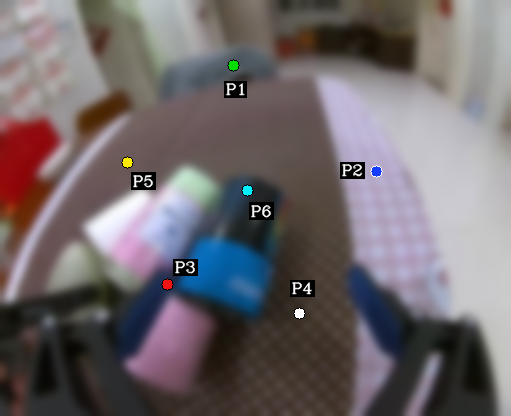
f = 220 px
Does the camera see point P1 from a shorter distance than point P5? Nope
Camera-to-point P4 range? 16.5 centimeters
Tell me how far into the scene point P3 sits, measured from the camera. 10.4 centimeters
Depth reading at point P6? 17.9 centimeters
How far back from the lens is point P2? 24.9 centimeters
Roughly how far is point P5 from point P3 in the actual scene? 39.1 centimeters
